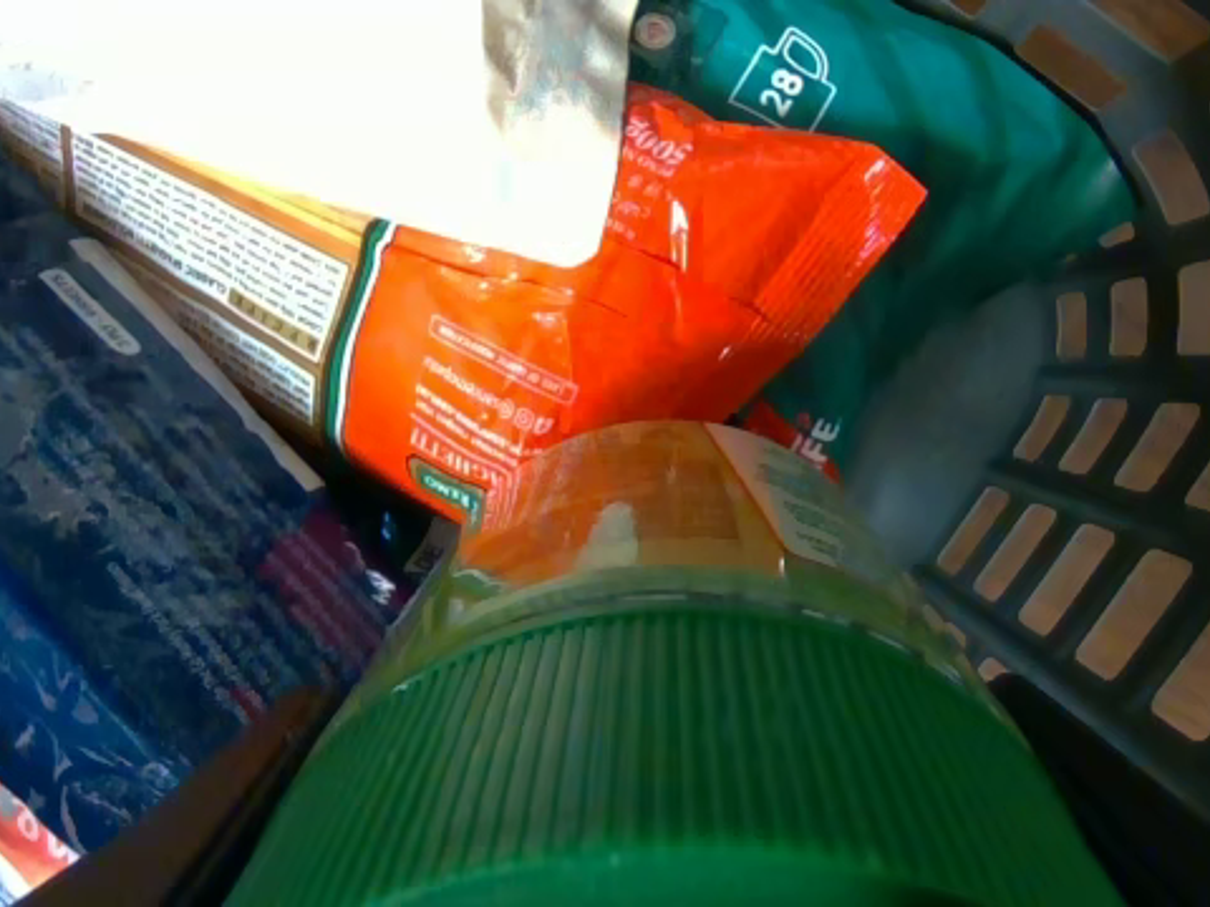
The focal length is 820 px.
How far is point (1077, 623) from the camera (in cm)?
15.3
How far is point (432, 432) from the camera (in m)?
0.141
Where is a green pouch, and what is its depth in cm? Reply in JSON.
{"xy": [843, 66], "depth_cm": 15.1}
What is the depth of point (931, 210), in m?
0.159
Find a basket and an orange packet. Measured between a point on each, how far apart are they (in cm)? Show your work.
Basket: at (1173, 479), depth ~ 14.8 cm
Orange packet: at (500, 353), depth ~ 13.3 cm
Difference across the image ~ 12.1 cm
Depth difference = 14.8 - 13.3 = 1.5 cm
Total distance = sqrt(difference across the image**2 + depth difference**2) = sqrt(12.1**2 + 1.5**2) = 12.2 cm
